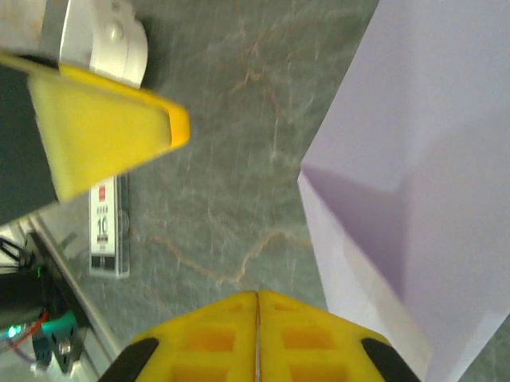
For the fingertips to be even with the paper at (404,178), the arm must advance 1.9 inches.
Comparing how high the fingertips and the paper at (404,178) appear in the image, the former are lower.
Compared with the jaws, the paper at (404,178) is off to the right.
